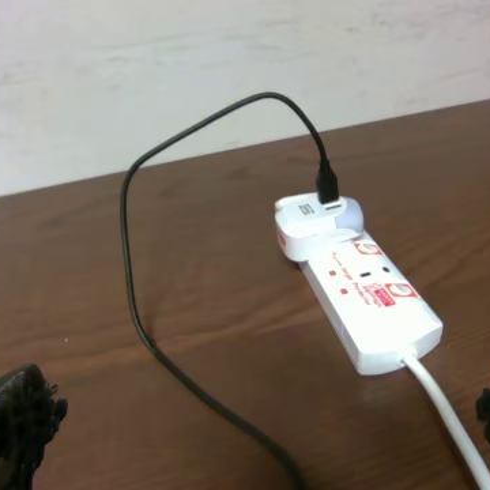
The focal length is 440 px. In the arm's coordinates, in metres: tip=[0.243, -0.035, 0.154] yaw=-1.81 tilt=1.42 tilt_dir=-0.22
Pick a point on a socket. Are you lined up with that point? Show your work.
Socket: at (366, 294)
Going straight down, the gripper lands: below the picture
Gap right in the picture ≈ 0.055 m
Gap up in the picture ≈ 0.178 m
Picture right, in the arm's axes = (cos(yaw), sin(yaw)) = (cos(-1.81), sin(-1.81)) = (-0.237, -0.972)
Picture up, in the arm's axes = (-sin(yaw), cos(yaw)) = (0.972, -0.237)
Move = gap right · picture right + gap up · picture up = 0.055 · (-0.237, -0.972) + 0.178 · (0.972, -0.237) = (0.160, -0.096) m
New position = tip + move = (0.243, -0.035) + (0.160, -0.096) = (0.403, -0.131) m
Length of the move = √(0.160² + (-0.096)²) = 0.187 m
Lined up (within 0.02 m)? 0.187 ≥ 0.02, so no
